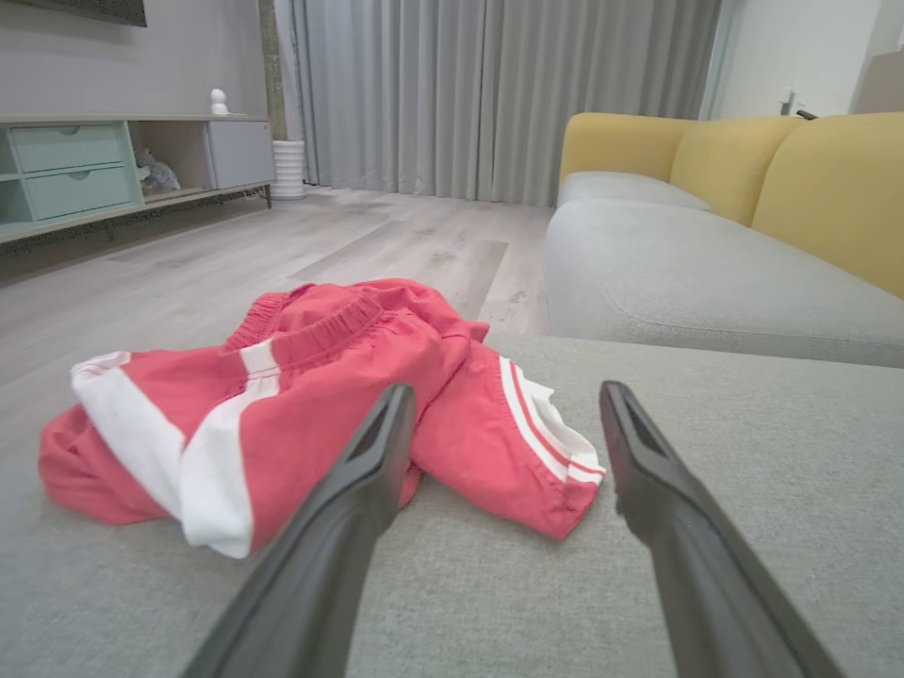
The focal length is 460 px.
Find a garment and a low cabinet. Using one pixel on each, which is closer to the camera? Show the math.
Garment: pixel (316, 405), depth ≈ 19.4 cm
Low cabinet: pixel (72, 180), depth ≈ 152.9 cm
Depths: 19.4 < 152.9
Closer to the camera: garment
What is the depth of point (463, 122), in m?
3.40
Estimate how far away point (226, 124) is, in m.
2.23
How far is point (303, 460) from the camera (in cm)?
18.7
